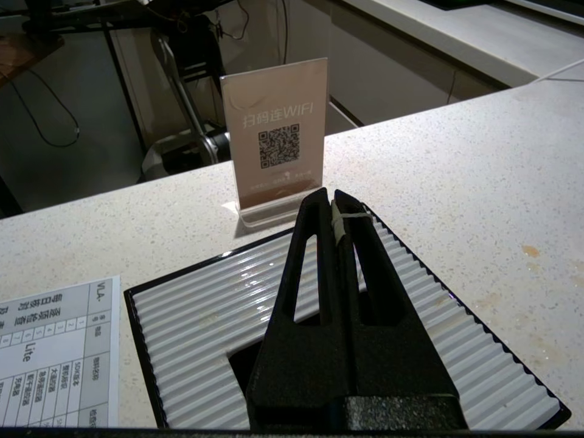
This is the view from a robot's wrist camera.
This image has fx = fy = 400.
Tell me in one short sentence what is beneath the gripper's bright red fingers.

The gripper's fingers are black, not red, and a white ridged panel with a dark border is beneath them.

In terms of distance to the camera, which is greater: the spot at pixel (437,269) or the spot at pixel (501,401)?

spot at pixel (437,269)

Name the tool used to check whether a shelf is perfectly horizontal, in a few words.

A spirit level

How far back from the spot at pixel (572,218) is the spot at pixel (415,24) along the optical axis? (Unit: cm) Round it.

50

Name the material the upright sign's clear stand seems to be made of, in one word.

Plastic

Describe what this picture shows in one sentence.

A black gripper reaches over a ridged white panel on a speckled pale counter, with a small upright QR code sign behind it and a printed table at the left.

